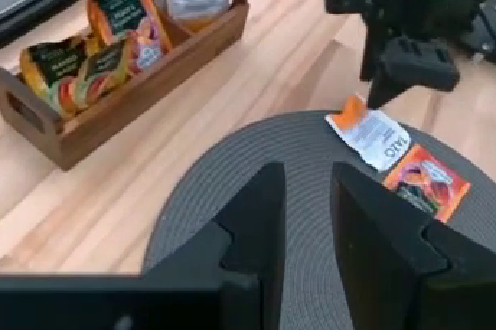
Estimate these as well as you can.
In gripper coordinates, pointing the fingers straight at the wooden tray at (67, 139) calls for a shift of 16.4 cm left and 9.0 cm down.
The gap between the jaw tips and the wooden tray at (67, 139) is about 29.5 cm.
